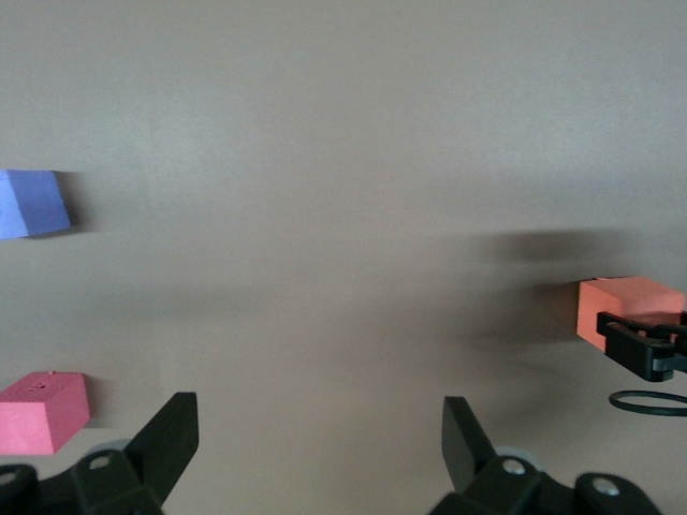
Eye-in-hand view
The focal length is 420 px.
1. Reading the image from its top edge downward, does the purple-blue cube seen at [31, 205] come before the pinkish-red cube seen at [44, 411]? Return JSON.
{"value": "yes"}
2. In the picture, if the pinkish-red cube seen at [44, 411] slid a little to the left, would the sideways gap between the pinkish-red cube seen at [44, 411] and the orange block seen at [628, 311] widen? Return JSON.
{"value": "yes"}
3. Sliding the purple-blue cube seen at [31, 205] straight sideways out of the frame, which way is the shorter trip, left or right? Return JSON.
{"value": "left"}
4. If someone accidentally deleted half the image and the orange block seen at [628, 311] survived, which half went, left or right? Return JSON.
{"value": "left"}
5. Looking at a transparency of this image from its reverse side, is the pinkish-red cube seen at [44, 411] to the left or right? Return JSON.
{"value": "right"}
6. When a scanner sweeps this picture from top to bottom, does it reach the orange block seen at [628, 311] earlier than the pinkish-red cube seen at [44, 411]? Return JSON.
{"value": "yes"}
